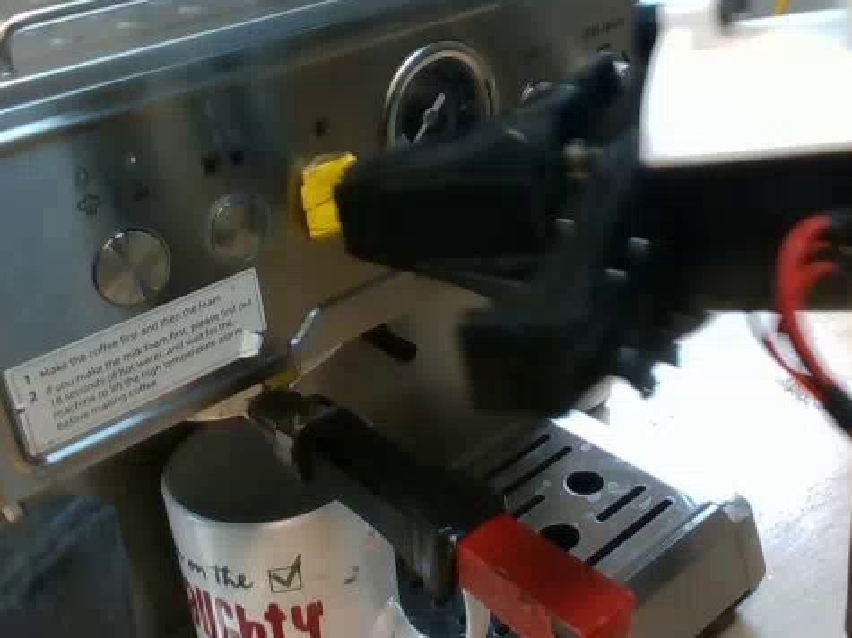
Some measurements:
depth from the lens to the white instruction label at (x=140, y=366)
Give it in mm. 279mm
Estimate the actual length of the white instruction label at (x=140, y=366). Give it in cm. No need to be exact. 7cm
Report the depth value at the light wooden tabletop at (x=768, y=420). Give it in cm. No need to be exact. 66cm
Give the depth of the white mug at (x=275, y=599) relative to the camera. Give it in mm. 388mm
